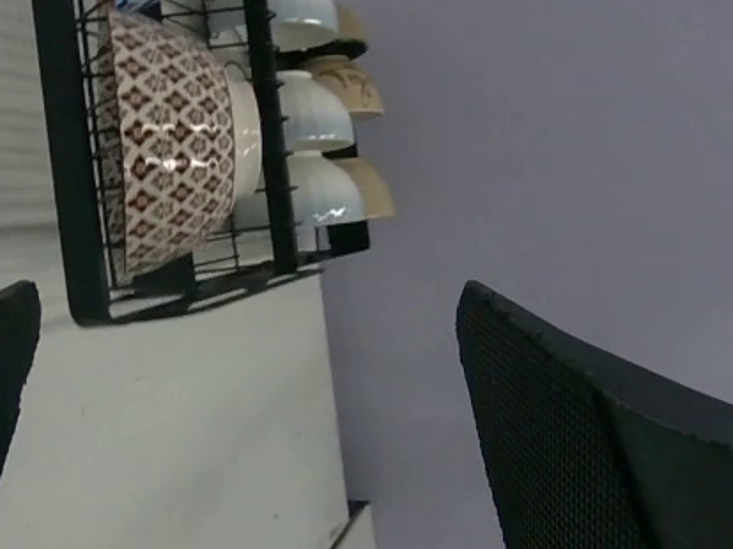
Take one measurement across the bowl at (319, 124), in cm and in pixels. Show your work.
Physical size ~ 6.7 cm
Edges: (311, 74), (321, 151)
Size in the image = sqrt((321 - 311)**2 + (151 - 74)**2) = 78 px
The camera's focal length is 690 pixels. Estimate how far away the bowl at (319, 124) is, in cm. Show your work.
Depth = focal length * physical size / size in the image = 690 * 6.7 / 78 = 59.3 cm
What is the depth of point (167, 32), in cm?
27.7
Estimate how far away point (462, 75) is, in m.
0.840
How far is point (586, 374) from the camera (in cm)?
9.0
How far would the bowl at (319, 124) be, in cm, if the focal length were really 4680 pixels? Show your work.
Depth = focal length * physical size / size in the image = 4680 * 6.7 / 78 = 402.0 cm
